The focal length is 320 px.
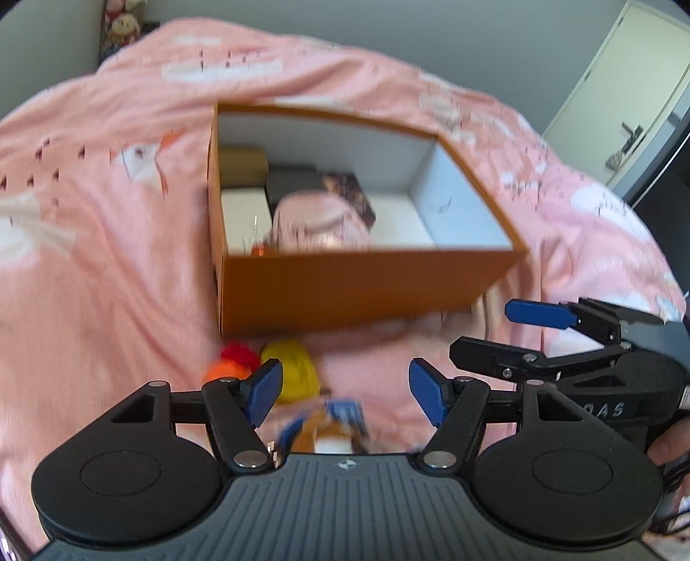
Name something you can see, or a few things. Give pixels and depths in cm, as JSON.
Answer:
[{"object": "white box", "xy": [243, 215], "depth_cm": 30.7}, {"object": "yellow toy", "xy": [293, 367], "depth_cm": 25.5}, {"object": "orange box", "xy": [354, 284], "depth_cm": 23.7}, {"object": "dark grey box", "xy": [291, 184], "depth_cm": 35.3}, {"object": "pink duvet", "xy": [108, 258], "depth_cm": 22.5}, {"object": "tan box", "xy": [242, 162], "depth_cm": 30.9}]

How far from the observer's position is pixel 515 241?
316mm

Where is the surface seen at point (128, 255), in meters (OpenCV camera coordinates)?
(-0.199, -0.030, 0.244)

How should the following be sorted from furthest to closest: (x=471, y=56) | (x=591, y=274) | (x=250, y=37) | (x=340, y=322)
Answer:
(x=471, y=56), (x=250, y=37), (x=591, y=274), (x=340, y=322)

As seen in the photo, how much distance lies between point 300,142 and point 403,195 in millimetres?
189

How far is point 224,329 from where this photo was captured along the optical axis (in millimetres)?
237

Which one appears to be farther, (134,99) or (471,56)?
(471,56)

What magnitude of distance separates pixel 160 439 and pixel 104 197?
0.315m

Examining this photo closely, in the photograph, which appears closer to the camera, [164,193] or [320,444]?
[320,444]

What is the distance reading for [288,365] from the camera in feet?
0.834

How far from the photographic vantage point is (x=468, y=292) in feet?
1.100

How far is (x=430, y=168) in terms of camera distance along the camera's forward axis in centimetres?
42.7

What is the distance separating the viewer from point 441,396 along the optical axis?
0.101m

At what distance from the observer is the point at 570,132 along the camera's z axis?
6.078 ft

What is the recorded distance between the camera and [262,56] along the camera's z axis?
21.39 inches

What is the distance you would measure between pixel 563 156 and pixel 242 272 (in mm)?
2704

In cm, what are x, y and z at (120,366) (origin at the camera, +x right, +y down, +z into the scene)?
(-15.2, 5.2, 17.3)

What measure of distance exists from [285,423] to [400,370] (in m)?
0.124
